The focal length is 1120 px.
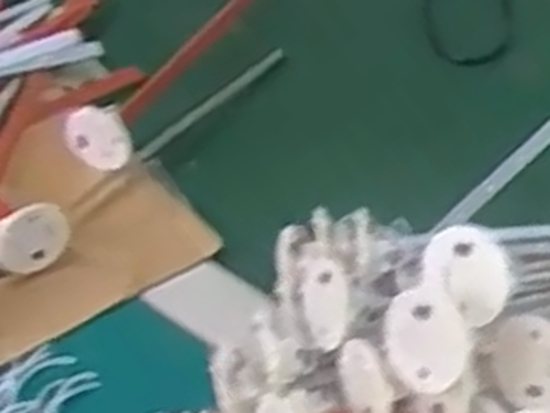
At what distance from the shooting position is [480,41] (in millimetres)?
779

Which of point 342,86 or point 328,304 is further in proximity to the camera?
point 342,86

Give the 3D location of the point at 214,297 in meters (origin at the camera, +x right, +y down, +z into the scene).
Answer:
(-0.033, 0.051, 0.628)

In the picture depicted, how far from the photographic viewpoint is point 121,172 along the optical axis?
2.227 feet

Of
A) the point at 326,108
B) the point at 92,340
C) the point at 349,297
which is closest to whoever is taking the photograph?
the point at 349,297

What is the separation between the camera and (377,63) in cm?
77.0

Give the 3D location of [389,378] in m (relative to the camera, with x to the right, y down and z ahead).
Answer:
(0.044, 0.067, 0.430)

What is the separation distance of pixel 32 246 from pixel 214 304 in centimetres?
9.9

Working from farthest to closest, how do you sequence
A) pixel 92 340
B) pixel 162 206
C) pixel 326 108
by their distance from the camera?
pixel 326 108 > pixel 162 206 > pixel 92 340

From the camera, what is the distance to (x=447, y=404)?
420 mm

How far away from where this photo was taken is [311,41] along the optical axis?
775 millimetres

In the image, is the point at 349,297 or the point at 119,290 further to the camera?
the point at 119,290

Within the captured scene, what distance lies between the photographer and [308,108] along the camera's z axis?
0.746 meters

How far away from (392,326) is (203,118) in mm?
335

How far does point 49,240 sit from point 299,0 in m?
0.283

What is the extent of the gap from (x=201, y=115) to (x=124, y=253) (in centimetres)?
13.9

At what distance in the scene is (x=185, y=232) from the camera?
629 mm

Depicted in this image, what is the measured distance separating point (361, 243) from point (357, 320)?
75mm

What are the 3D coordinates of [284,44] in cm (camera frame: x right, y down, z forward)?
(0.7, -10.8, 76.7)

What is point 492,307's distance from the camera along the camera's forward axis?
0.417 meters

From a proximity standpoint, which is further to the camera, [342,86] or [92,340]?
[342,86]

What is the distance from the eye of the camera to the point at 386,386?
0.433 metres

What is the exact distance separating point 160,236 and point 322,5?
0.837 ft
